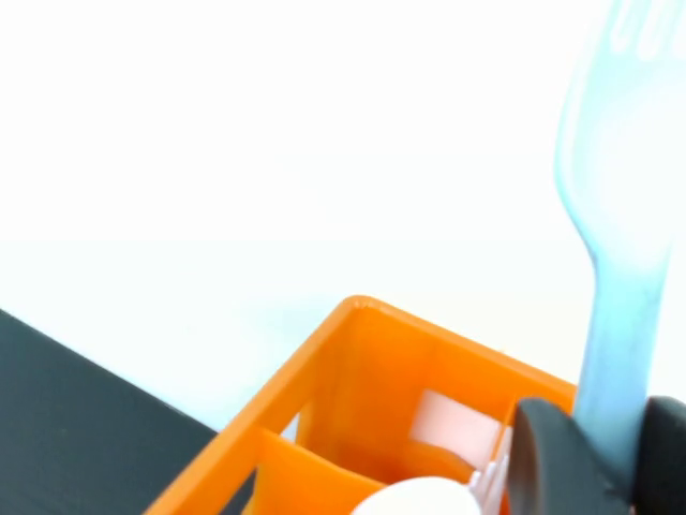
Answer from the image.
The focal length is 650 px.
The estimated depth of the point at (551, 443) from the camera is 3.8 inches.
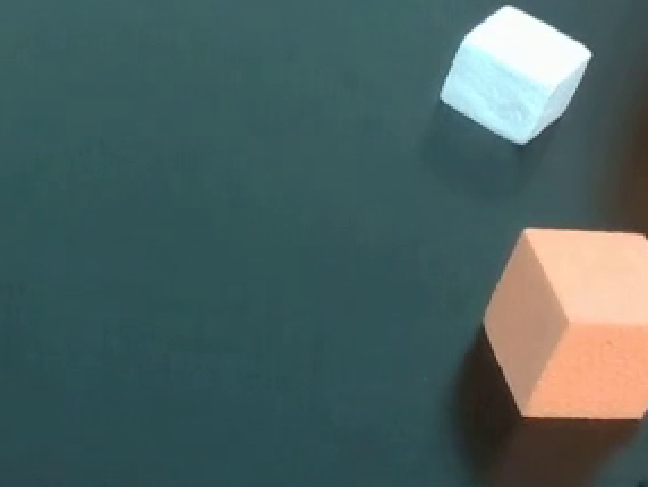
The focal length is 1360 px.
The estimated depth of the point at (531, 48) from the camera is 18.7 inches.
